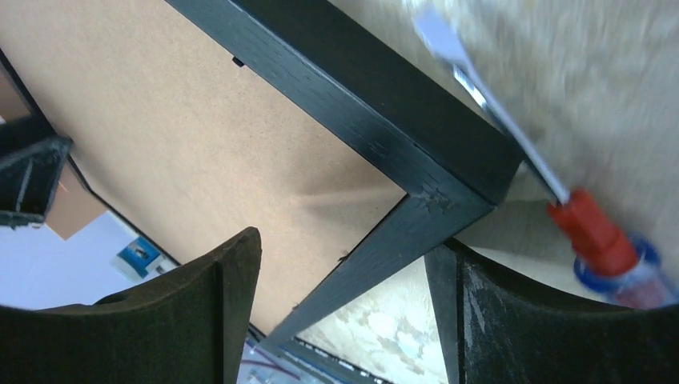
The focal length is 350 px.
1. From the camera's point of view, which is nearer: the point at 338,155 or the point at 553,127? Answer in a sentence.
It's the point at 553,127.
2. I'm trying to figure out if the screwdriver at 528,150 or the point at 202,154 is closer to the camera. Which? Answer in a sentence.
The screwdriver at 528,150 is nearer the lens.
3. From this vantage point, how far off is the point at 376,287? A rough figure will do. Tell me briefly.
Around 9 inches.
